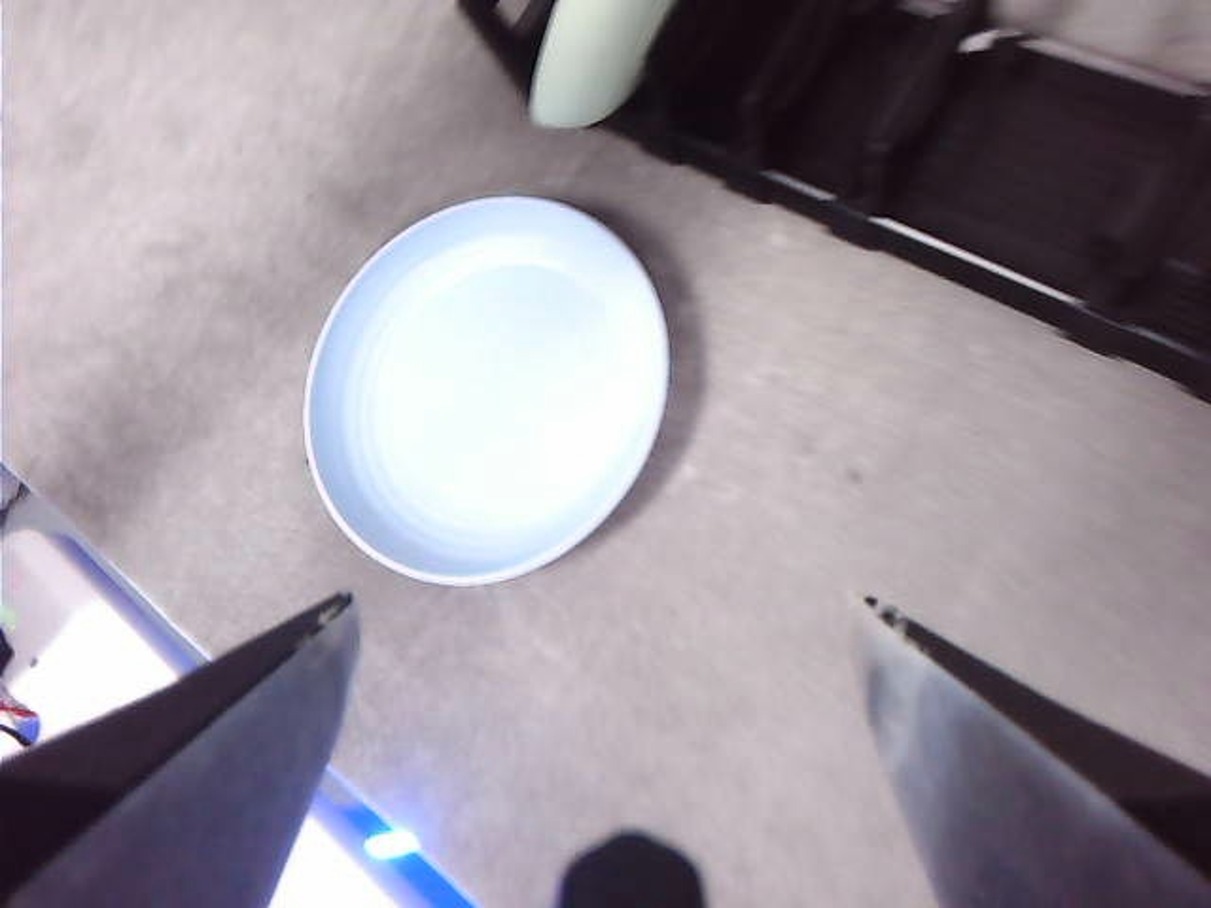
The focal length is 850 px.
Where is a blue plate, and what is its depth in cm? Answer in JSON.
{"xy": [487, 388], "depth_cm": 44.2}
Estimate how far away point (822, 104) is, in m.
0.40
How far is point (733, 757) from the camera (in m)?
0.08
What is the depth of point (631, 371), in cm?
42.1
